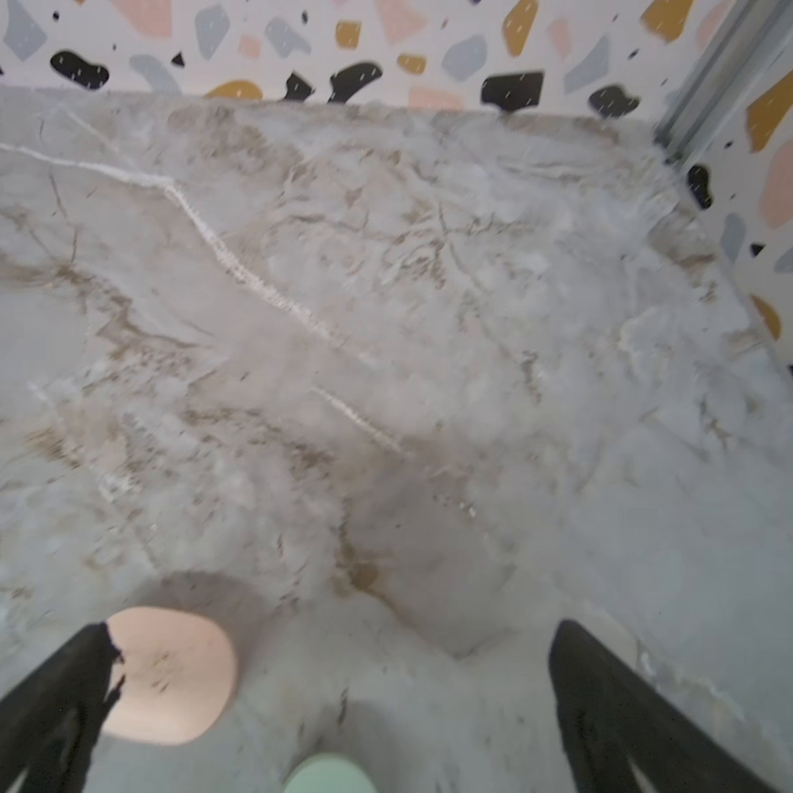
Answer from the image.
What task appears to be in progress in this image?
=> Probably approaching small tabletop items
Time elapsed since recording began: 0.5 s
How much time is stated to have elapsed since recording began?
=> 0.5 s
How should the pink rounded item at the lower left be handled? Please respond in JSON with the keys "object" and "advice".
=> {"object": "pink rounded item", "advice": "Grasp it gently by its opposite sides and avoid squeezing or scratching its smooth surface."}
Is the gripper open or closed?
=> Open
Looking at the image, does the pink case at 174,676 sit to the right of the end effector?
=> Nope
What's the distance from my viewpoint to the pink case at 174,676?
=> ~0.167 m
